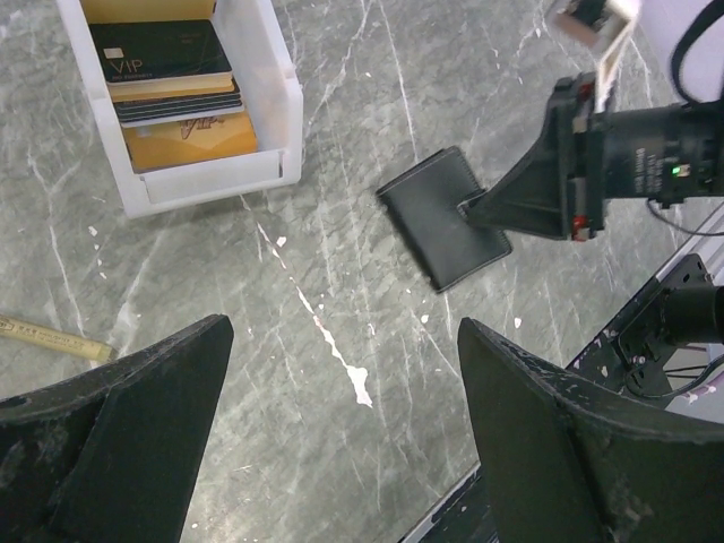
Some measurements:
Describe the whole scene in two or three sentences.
A grey, marble-patterned tabletop holds an open white box with stacks of cards inside, and a yellowish stick lies at the left. A black robotic gripper reaches in from the right towards a flat black wallet-like item. Two dark gripper fingers fill the lower corners of the view.
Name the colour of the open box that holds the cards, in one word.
White
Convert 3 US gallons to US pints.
24 US pints
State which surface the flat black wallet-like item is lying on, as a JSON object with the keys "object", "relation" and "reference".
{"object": "flat black wallet-like item", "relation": "on", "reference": "grey marble-patterned tabletop"}
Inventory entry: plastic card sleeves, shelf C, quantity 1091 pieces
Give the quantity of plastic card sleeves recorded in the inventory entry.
The recorded quantity is 1091 pieces.
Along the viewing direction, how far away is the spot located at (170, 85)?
Close to 310 mm.
